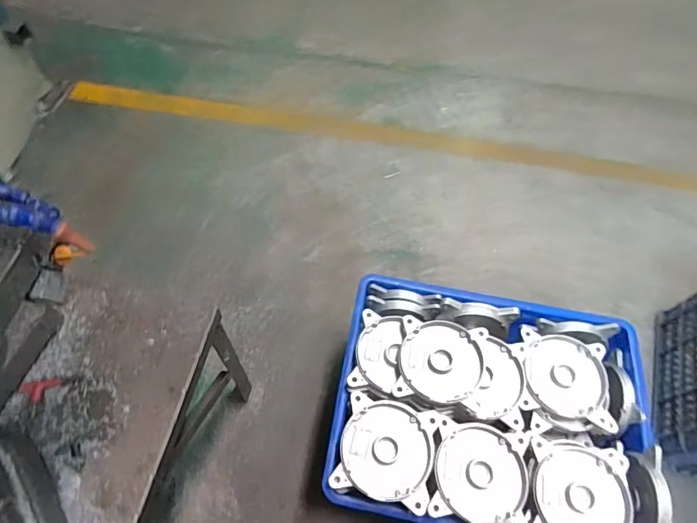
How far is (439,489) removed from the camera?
69.3 cm

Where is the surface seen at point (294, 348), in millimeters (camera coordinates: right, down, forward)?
(-141, 227, 1153)

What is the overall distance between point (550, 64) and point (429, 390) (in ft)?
5.570

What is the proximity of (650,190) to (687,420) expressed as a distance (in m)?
0.773

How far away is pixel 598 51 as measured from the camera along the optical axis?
1.787 meters

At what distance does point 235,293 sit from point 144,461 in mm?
683

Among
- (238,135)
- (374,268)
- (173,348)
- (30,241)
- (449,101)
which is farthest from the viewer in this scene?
(449,101)

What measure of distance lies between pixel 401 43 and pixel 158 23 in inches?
39.95

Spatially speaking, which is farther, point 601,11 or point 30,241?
point 601,11

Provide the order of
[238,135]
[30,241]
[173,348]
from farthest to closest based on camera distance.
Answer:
[238,135] → [173,348] → [30,241]

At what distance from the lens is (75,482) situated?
1.835ft

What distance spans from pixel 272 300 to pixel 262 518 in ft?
1.708

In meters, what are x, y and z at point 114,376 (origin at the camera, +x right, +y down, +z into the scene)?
(-0.335, 0.164, 0.624)

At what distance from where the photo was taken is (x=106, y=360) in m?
0.637

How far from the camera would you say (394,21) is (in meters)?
1.806

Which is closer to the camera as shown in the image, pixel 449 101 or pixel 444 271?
pixel 444 271

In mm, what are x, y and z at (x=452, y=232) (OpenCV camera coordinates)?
(318, -90, 1368)

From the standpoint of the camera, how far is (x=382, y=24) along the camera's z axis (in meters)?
1.806

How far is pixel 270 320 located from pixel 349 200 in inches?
17.97

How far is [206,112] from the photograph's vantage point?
156.6cm

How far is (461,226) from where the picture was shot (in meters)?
1.373

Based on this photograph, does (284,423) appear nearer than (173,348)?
No

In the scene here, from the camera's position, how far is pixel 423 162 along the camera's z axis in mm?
1588
